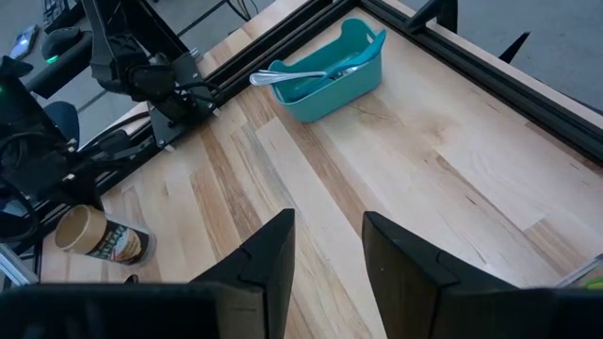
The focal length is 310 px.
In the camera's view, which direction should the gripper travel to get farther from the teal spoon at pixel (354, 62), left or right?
Left.
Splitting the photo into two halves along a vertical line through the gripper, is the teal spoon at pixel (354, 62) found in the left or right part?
Right.
